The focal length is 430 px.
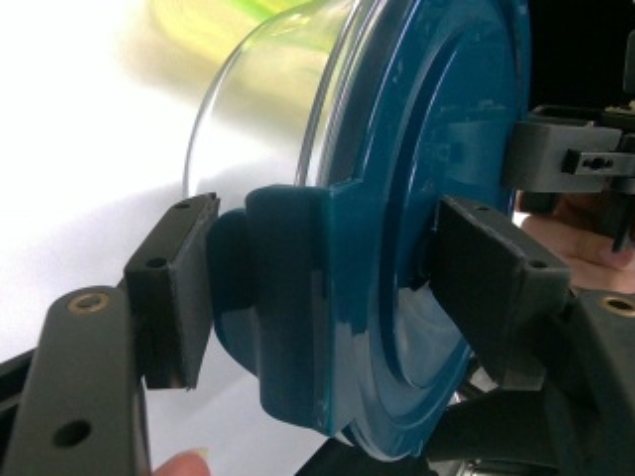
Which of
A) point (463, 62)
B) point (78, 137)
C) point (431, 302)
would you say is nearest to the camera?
point (463, 62)

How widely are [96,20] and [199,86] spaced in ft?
0.175

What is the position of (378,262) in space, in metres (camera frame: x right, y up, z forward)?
(0.013, -0.006, 0.097)

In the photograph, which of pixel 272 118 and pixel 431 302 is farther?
pixel 431 302

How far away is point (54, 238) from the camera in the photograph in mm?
149

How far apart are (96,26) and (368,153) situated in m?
0.166

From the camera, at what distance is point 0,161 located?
14.3 centimetres

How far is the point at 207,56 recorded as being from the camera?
0.229 m

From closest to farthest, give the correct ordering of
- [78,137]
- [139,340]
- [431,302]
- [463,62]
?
[139,340] < [463,62] < [431,302] < [78,137]

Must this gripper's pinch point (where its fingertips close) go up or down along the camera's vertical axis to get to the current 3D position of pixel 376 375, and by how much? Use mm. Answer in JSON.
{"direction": "down", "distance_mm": 38}

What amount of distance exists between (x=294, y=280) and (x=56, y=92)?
0.465ft

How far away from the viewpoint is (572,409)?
0.227 feet

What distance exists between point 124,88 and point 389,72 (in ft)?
0.480

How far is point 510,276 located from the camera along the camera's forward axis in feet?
0.268

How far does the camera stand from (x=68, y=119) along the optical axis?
6.48 inches

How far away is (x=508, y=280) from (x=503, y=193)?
3.70 inches

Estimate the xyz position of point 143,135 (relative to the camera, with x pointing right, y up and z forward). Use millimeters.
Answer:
(-77, 45, 188)

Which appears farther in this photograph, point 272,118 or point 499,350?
point 272,118

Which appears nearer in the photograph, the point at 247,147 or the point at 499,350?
the point at 499,350

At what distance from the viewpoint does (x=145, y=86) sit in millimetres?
195

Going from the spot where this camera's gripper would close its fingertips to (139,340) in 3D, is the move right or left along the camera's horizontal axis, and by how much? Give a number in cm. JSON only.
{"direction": "left", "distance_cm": 3.2}

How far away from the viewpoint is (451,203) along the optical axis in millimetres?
106

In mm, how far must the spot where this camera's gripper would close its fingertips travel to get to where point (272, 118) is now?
29

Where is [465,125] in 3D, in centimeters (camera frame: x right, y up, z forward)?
(4.1, 3.1, 12.2)

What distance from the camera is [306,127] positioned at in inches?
3.68

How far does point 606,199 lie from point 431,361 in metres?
0.128

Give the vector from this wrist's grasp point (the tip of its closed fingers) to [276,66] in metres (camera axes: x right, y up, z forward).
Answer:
(-0.011, 0.042, 0.010)
